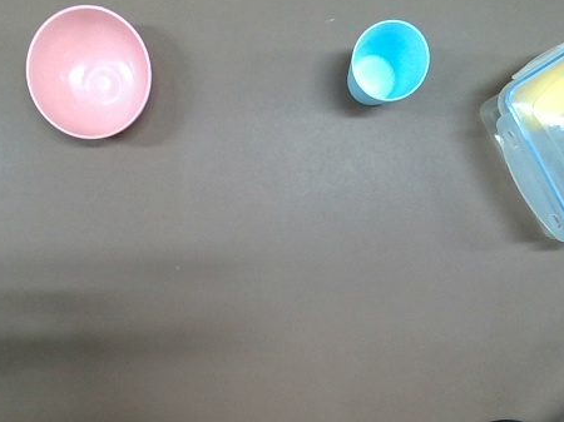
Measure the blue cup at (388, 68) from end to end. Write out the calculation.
True span ~ 8.6 cm
Edge pixels: (388, 20), (388, 102)
Apparent span = 102 - 20 = 82 px
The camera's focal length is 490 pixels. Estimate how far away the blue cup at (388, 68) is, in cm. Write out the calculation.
Depth = focal length * true span / apparent span = 490 * 8.6 / 82 = 51.4 cm
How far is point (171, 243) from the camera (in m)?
0.596
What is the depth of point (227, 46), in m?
0.555
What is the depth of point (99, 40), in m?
0.536
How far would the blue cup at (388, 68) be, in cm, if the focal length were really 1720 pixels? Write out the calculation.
Depth = focal length * true span / apparent span = 1720 * 8.6 / 82 = 180.4 cm
